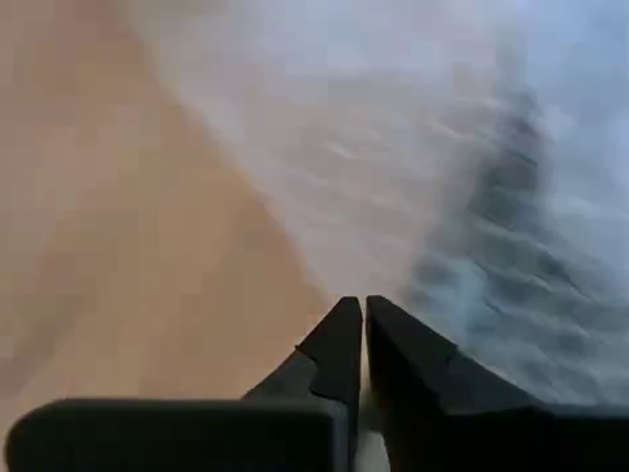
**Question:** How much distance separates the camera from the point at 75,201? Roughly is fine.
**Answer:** 14 centimeters

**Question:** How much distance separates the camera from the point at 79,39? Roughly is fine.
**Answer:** 15 centimeters

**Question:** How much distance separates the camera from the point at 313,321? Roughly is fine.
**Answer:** 21 centimeters

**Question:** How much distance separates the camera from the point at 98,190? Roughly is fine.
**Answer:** 15 centimeters

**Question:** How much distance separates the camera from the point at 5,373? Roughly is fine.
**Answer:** 13 centimeters

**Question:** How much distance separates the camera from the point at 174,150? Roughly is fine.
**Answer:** 17 centimeters

